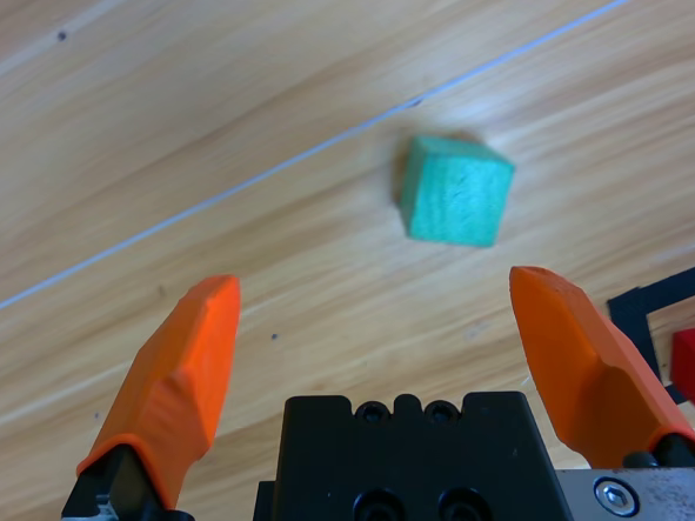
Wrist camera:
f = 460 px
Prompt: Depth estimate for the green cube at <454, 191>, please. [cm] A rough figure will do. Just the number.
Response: 20

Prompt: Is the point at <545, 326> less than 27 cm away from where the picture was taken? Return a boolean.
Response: True

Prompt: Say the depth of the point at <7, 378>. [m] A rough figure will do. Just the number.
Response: 0.29

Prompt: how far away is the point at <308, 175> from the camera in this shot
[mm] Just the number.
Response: 239

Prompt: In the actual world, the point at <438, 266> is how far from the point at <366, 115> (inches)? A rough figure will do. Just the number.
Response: 4

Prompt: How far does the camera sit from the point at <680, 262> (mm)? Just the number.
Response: 263

